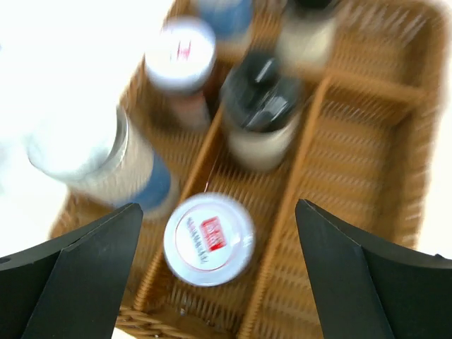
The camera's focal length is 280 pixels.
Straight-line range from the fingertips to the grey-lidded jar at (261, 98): 8.9 centimetres.
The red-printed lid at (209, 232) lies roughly 4.6 centimetres from the fingertips.
